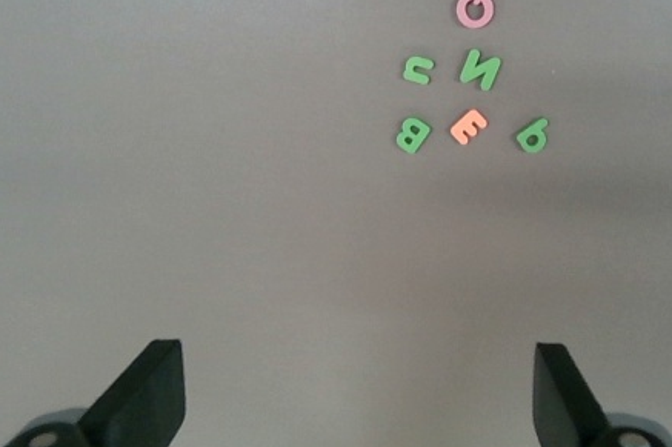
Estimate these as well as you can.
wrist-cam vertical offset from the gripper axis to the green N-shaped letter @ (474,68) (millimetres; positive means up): 104
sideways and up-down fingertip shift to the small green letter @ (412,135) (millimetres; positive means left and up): [-26, 41]
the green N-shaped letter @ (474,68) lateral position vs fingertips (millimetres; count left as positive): -82
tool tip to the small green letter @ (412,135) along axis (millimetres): 407
